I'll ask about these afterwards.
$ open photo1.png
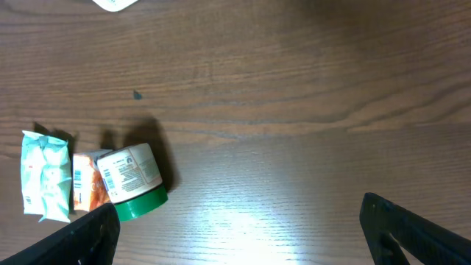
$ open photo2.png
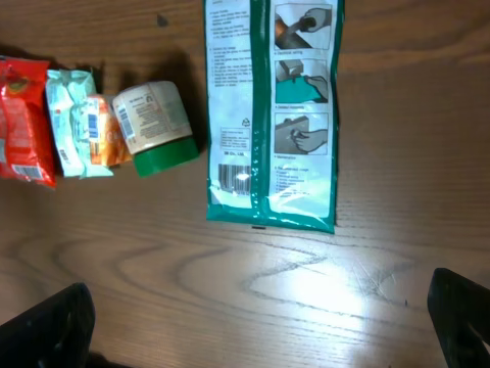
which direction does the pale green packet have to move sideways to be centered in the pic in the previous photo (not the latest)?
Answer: right
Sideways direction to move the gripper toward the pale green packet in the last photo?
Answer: left
